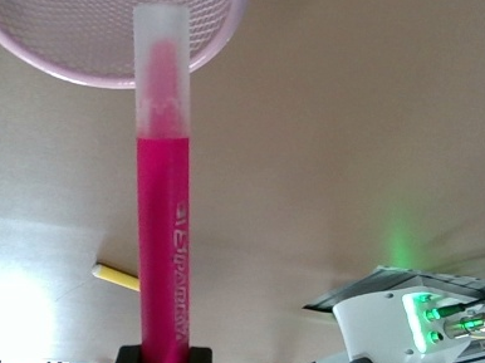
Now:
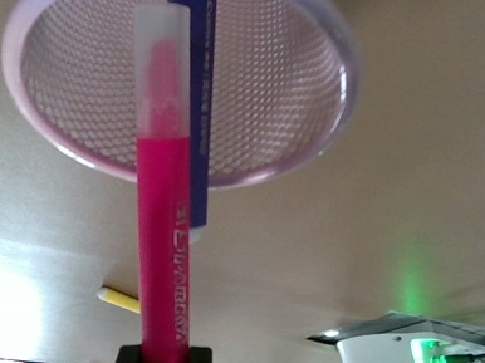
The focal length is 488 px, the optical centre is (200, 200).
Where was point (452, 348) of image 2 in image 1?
[445, 301]
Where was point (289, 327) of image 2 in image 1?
[284, 295]
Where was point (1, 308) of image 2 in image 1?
[2, 299]
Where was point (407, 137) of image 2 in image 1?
[358, 62]
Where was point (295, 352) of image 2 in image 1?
[296, 326]
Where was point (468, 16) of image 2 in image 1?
out of view
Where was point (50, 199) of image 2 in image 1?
[33, 165]
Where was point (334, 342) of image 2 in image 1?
[330, 308]
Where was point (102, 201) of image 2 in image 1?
[82, 163]
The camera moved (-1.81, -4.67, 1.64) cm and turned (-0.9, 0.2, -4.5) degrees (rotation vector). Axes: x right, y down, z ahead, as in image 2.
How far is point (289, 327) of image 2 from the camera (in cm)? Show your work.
Match in image 1: (284, 295)
Lens distortion: small
Corrected for the turn = (284, 295) rotated by (0.9, -0.2, 4.5) degrees = (275, 293)
Shift in y = 293 - 327 = -34 px
Pixels from centre = 293 - 200 = 93 px
Depth = (focal length × move down - pixels from centre × move ahead) / shift = (488 × (-4.67) - 93 × 1.64) / (-34) = (-2278.96 - 152.52) / (-34) = -2431.48 / (-34) = 71.5 cm
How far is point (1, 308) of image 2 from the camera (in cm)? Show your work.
Match in image 1: (2, 299)
Lens distortion: small
Corrected for the turn = (2, 299) rotated by (0.9, -0.2, 4.5) degrees = (-6, 275)
Shift in y = 275 - 308 = -33 px
Pixels from centre = 275 - 200 = 75 px
Depth = (focal length × move down - pixels from centre × move ahead) / shift = (488 × (-4.67) - 75 × 1.64) / (-33) = (-2278.96 - 123) / (-33) = -2401.96 / (-33) = 72.8 cm
